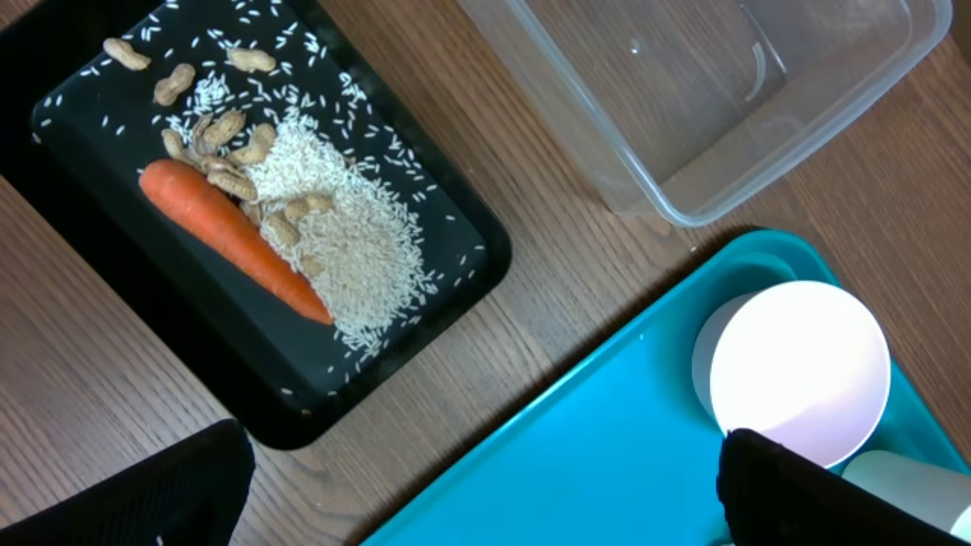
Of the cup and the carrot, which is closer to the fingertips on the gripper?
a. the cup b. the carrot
b
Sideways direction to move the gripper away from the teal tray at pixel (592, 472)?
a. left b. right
a
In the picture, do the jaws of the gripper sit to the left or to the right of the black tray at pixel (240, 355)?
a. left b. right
b
